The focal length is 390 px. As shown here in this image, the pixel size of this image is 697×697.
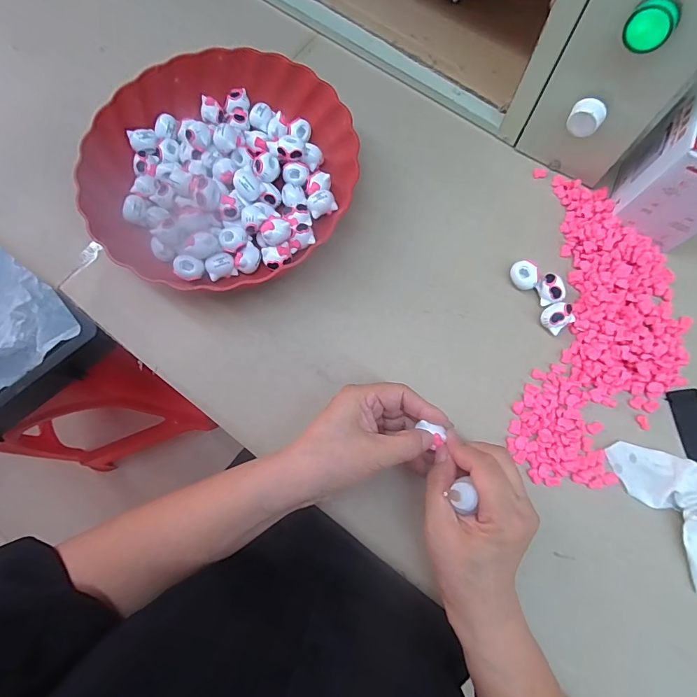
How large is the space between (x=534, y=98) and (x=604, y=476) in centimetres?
32.8

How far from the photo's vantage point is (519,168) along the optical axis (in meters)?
0.389

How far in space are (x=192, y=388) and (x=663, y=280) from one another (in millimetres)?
428

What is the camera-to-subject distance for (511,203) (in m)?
0.383

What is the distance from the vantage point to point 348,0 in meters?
0.434

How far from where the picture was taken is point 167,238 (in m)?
0.343

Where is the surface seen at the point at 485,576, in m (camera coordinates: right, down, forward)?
(0.084, 0.140, 0.239)

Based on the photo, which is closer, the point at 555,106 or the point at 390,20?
the point at 555,106

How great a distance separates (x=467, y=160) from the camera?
39.2cm

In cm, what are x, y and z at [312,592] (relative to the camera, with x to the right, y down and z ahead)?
(-2.5, 17.0, 27.2)

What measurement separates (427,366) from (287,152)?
23.4cm

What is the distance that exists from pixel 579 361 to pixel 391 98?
316 millimetres

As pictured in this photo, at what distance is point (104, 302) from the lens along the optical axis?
13.88 inches

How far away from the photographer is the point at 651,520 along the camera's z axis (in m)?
0.305

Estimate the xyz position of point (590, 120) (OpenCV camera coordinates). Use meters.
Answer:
(0.195, -0.183, 0.312)

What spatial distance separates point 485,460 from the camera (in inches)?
9.95

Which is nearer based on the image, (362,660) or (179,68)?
(362,660)

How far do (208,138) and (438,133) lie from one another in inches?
8.85

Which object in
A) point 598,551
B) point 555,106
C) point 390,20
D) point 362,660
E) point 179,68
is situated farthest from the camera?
point 390,20

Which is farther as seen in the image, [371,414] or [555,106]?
[555,106]

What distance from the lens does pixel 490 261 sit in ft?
1.213

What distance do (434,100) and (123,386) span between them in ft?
2.333

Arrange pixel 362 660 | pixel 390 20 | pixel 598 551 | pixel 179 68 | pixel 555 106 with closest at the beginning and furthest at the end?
pixel 362 660
pixel 598 551
pixel 555 106
pixel 179 68
pixel 390 20
